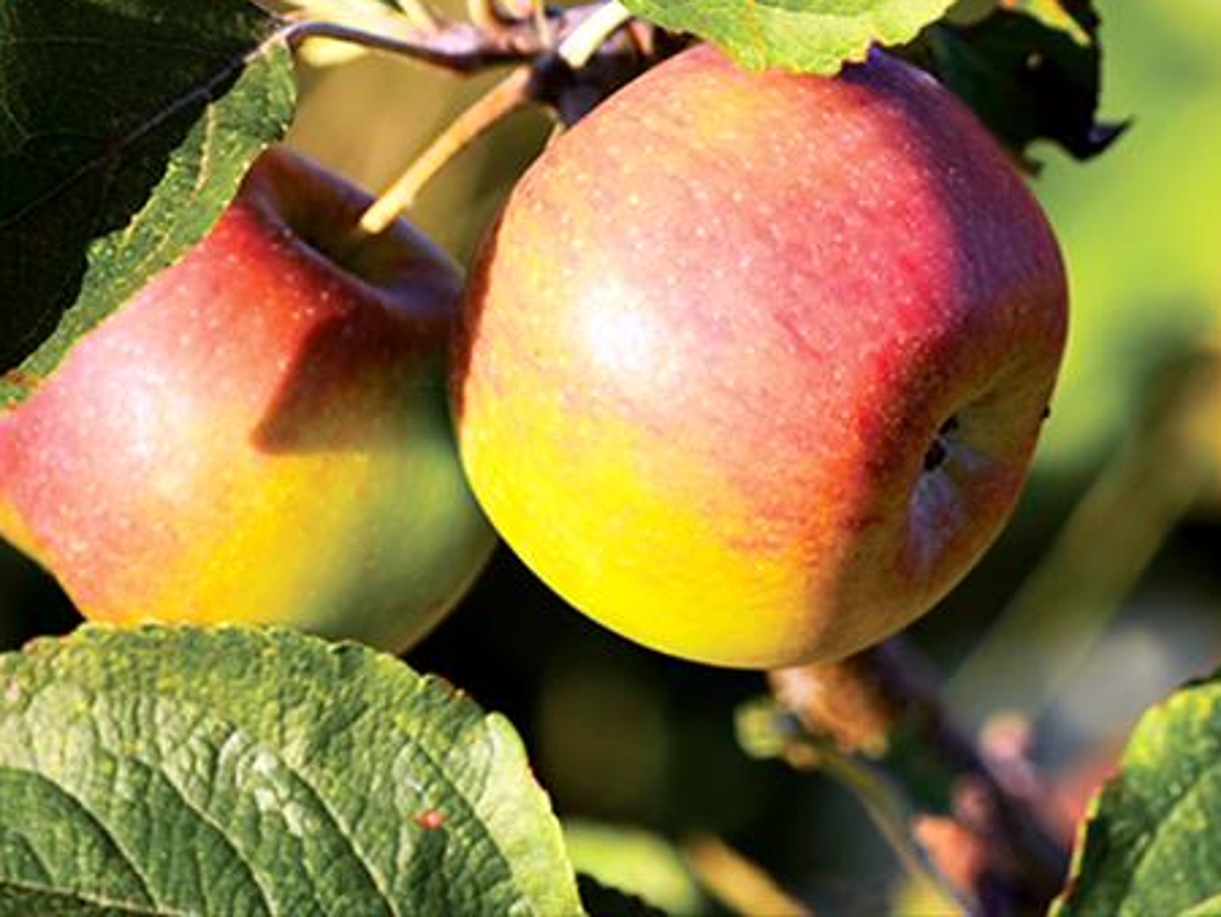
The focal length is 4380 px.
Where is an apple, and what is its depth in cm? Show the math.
Location: (758, 356)
Endpoints: (557, 590), (970, 112)
Size in pixels = √((970 - 557)² + (590 - 112)²) = 632 px
Actual size ≈ 6.9 cm
Depth = focal length · actual size / size in pixels = 4380 · 6.9 / 632 = 47.8 cm
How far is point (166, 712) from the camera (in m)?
0.477
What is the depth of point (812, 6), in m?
0.470
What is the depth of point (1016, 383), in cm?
49.5
